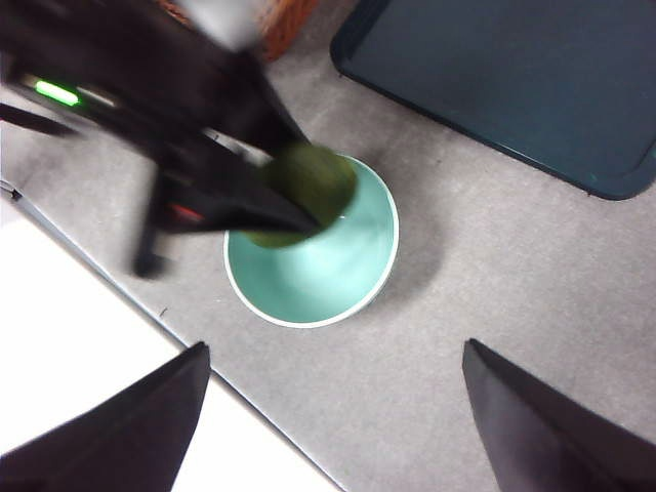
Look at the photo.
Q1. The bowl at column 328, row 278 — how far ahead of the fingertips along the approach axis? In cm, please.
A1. 20.5 centimeters

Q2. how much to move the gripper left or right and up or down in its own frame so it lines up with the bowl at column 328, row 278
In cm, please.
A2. 0.6 centimeters left and 7.5 centimeters down

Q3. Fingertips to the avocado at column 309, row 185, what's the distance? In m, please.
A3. 0.123 meters

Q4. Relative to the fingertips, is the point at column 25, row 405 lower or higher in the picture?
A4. lower

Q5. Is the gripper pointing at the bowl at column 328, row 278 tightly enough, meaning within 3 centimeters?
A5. no

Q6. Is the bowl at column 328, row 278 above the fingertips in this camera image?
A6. yes

